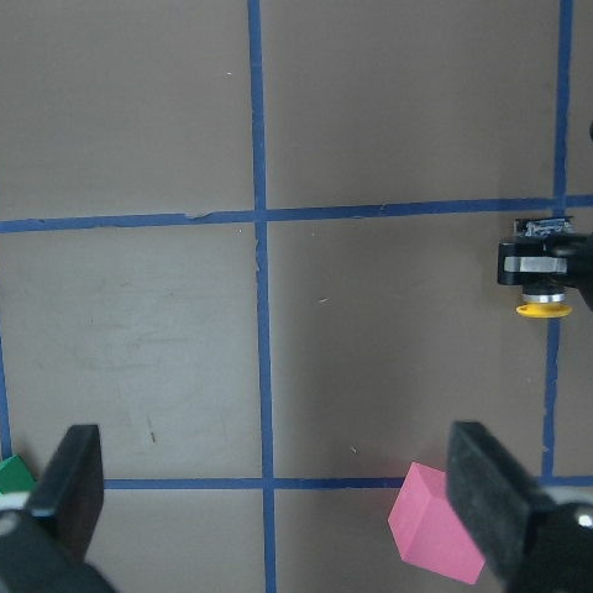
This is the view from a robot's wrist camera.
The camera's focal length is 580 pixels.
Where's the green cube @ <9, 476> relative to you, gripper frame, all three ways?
left 22 cm / down 19 cm / forward 31 cm
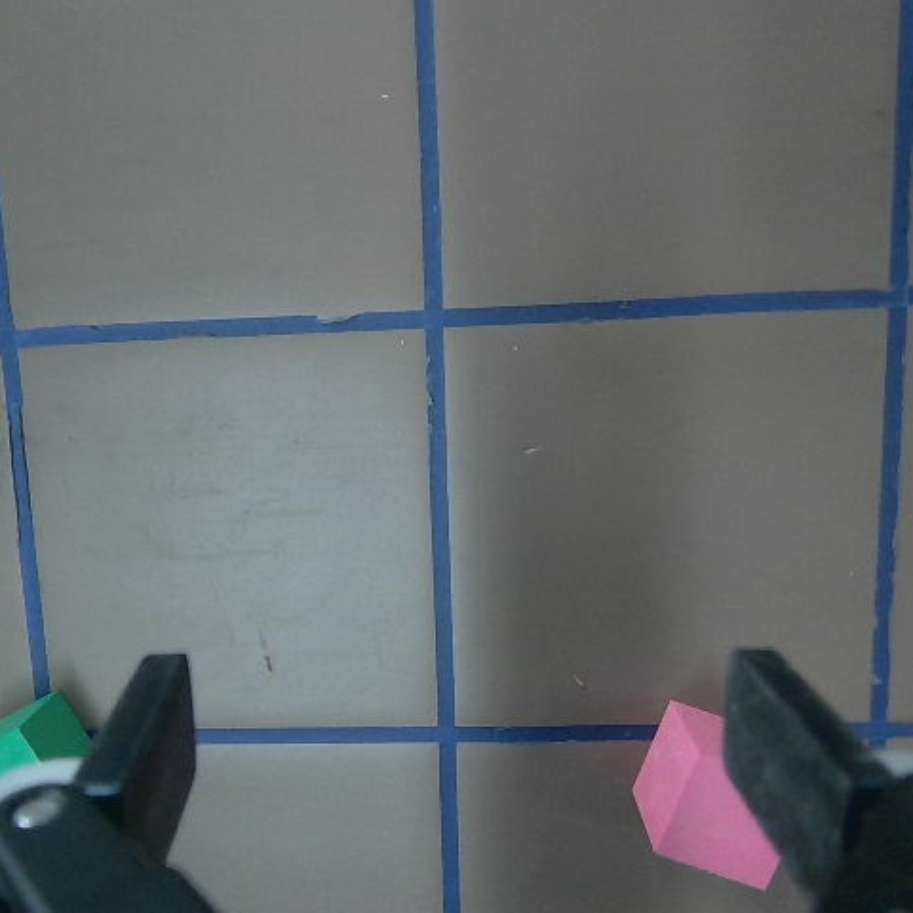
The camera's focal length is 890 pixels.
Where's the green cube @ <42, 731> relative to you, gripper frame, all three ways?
left 22 cm / down 19 cm / forward 30 cm
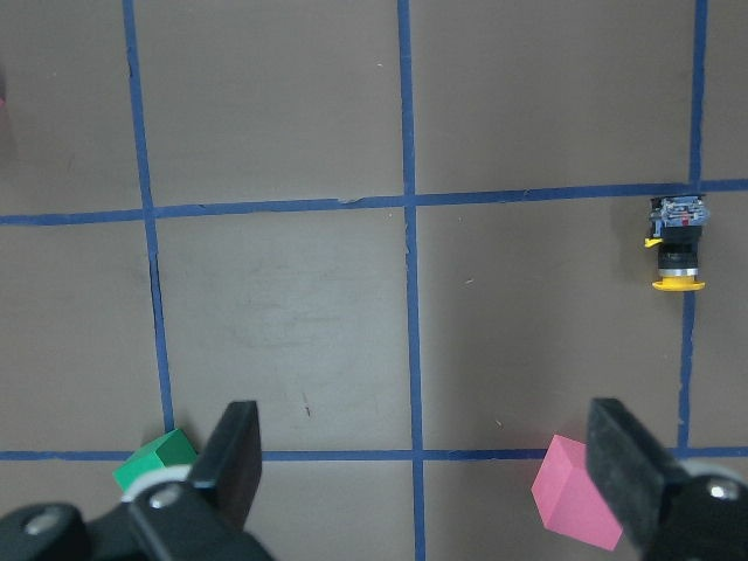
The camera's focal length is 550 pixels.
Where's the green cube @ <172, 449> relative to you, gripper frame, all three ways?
left 22 cm / down 19 cm / forward 31 cm
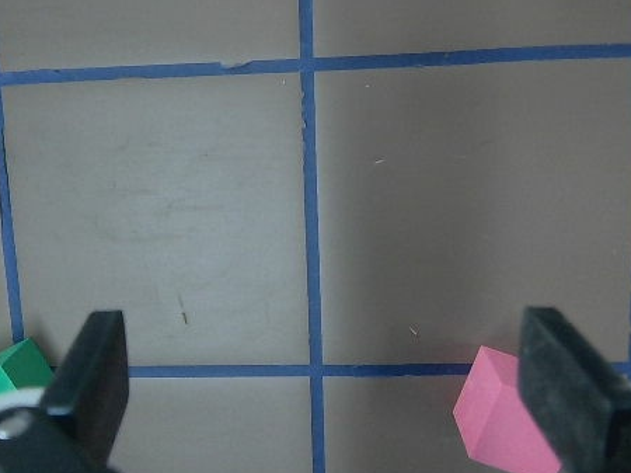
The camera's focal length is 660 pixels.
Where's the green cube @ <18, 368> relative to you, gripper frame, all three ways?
left 21 cm / down 19 cm / forward 31 cm
